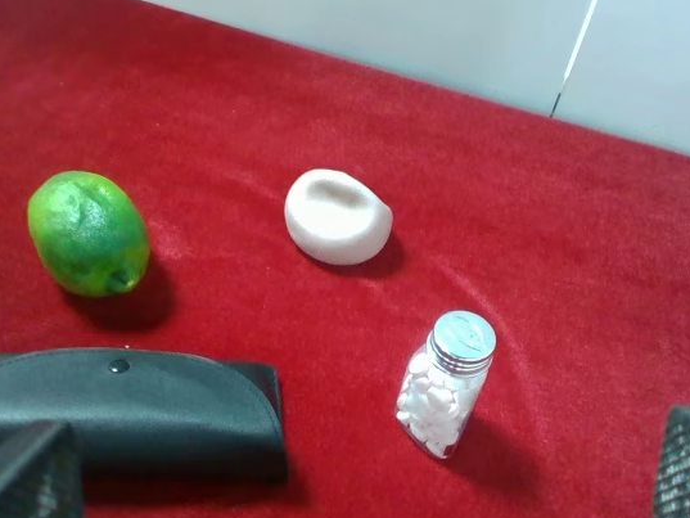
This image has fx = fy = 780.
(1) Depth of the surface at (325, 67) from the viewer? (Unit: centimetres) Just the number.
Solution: 67.1
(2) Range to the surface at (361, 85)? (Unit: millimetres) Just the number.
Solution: 658
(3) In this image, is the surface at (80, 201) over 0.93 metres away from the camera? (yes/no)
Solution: No
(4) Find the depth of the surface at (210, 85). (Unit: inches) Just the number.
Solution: 25.0
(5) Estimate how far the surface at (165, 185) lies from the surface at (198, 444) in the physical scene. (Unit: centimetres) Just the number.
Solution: 22.5
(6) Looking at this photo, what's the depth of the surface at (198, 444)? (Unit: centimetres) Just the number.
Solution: 38.1
